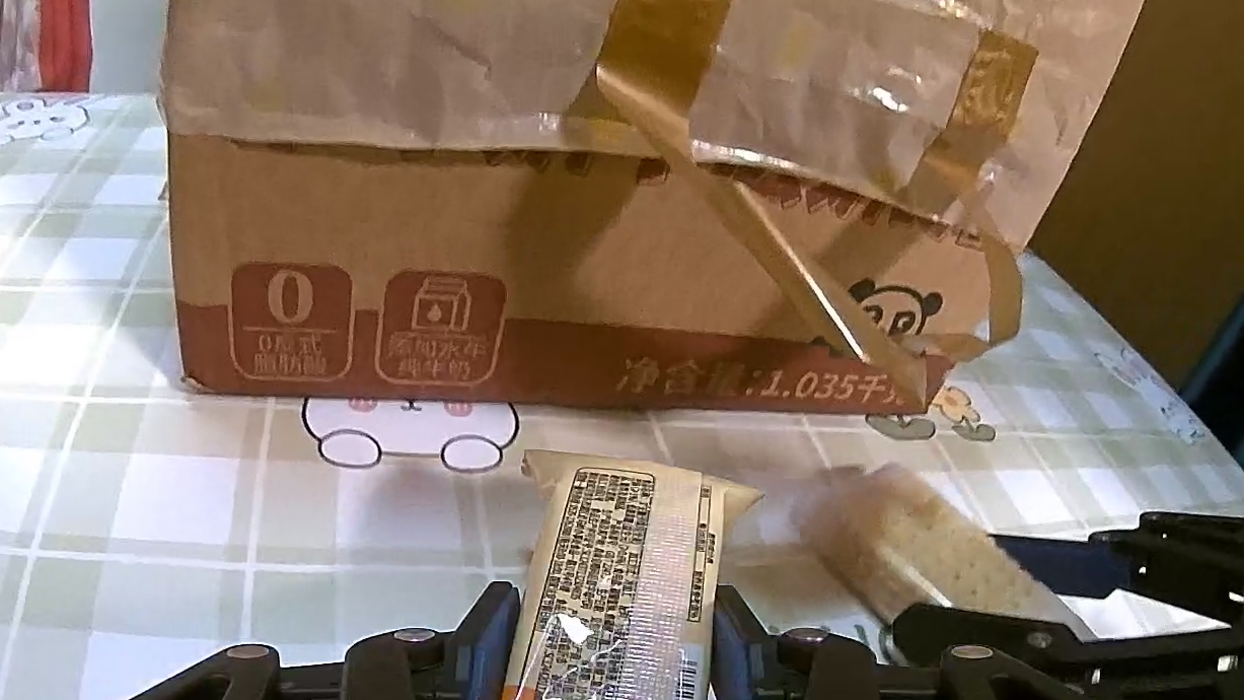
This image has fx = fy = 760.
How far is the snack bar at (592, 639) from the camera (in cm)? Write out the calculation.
Physical span ≈ 3.2 cm
Endpoints: (518, 631), (709, 652)
Span in the image = sqrt((709 - 518)^2 + (652 - 631)^2) = 192 px
Distance = focal length * physical span / span in the image = 760 * 3.2 / 192 = 12.7 cm
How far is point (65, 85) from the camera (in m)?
0.567
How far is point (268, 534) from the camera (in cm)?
19.1
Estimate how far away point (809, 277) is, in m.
0.168
